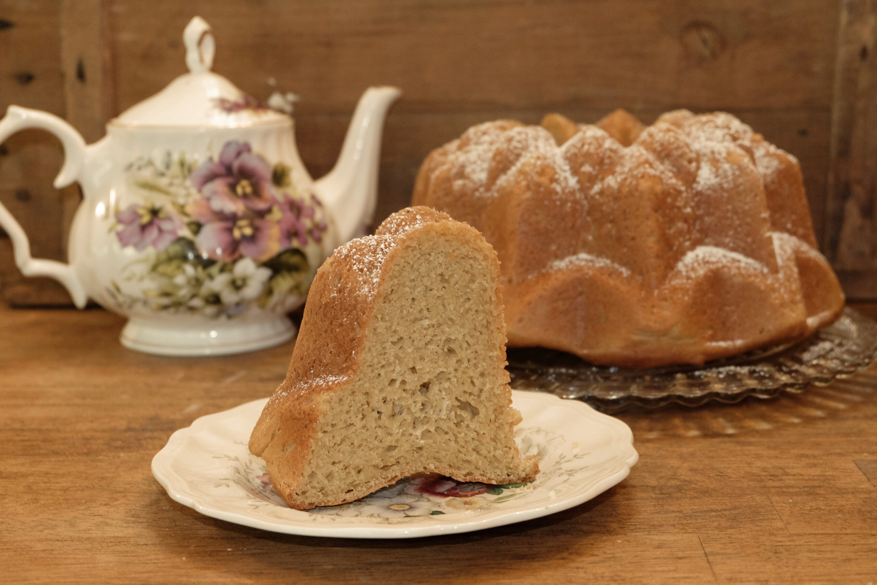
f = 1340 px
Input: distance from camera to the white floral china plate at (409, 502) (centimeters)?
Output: 52.4
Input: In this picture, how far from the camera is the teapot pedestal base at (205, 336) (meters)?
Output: 0.745
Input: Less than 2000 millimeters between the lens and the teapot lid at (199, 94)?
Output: yes
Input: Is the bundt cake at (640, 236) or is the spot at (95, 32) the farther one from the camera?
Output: spot at (95, 32)
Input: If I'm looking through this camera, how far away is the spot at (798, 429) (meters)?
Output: 0.613
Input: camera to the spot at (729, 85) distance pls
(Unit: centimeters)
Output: 80.0
